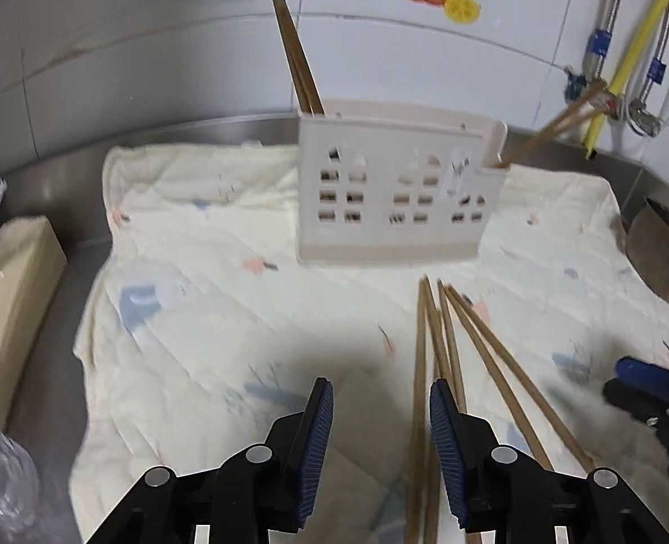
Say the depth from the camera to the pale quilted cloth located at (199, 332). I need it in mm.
259
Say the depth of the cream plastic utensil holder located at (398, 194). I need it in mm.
281
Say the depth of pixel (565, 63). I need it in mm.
334
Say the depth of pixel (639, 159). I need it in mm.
457
